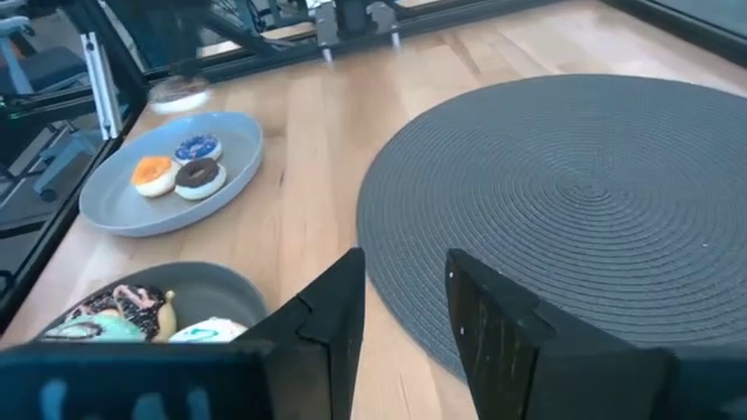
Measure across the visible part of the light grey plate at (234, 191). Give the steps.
Physical size ≈ 18.6 cm
Opposite edges: (85, 217), (261, 135)
Size in pixels = √((261 − 85)² + (217 − 135)²) = 194 px
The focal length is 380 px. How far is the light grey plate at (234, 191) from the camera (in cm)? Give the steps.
Distance = focal length × physical size / size in pixels = 380 × 18.6 / 194 = 36.4 cm
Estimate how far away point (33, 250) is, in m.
0.362
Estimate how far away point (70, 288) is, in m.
0.323
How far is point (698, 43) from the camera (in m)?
0.419
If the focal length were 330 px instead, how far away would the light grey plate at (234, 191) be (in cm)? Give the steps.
Distance = focal length × physical size / size in pixels = 330 × 18.6 / 194 = 31.6 cm
